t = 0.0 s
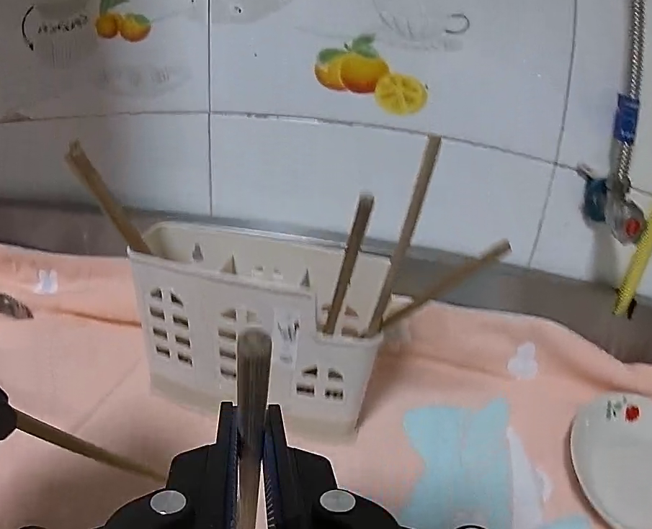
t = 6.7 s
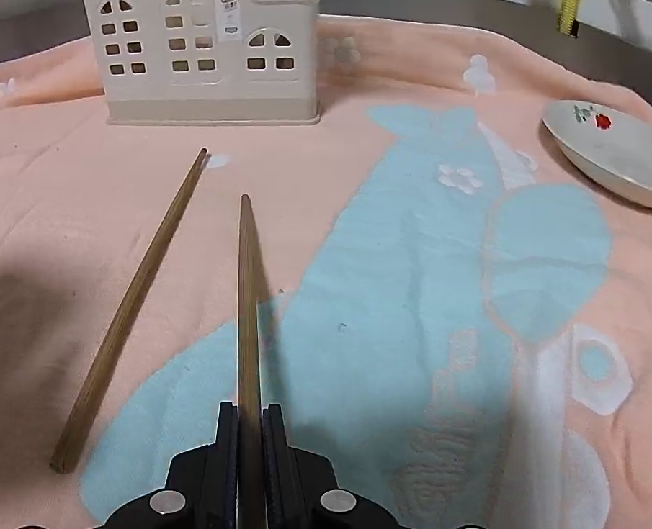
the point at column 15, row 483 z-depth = 12 centimeters
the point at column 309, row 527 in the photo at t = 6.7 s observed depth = 7 centimeters
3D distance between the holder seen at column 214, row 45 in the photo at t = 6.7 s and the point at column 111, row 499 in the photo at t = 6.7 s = 31 centimeters
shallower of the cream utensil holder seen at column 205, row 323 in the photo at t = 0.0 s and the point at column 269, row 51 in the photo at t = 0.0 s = the cream utensil holder seen at column 205, row 323 in the photo at t = 0.0 s
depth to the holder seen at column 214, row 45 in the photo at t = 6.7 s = 31 centimeters
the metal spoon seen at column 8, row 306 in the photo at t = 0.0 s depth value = 41 centimeters
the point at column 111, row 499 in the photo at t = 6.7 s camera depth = 12 centimeters
